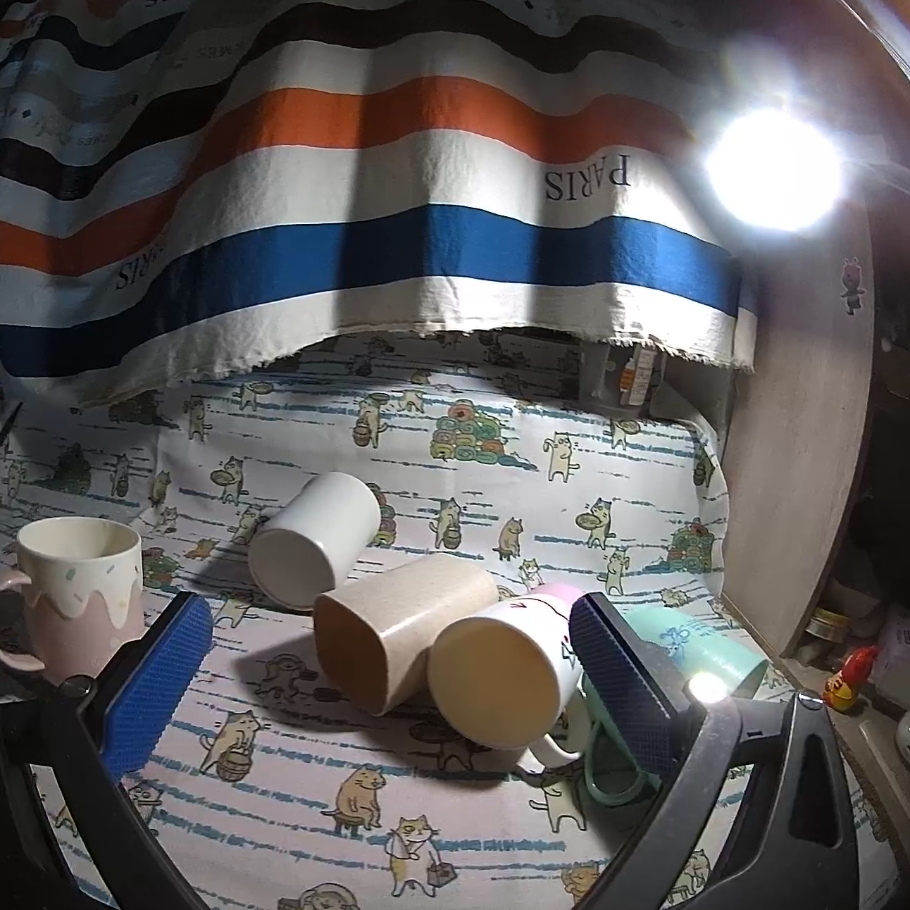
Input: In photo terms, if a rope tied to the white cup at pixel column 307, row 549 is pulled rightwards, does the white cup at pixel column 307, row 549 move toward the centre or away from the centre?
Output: toward the centre
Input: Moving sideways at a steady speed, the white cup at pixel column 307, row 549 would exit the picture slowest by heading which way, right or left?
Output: right
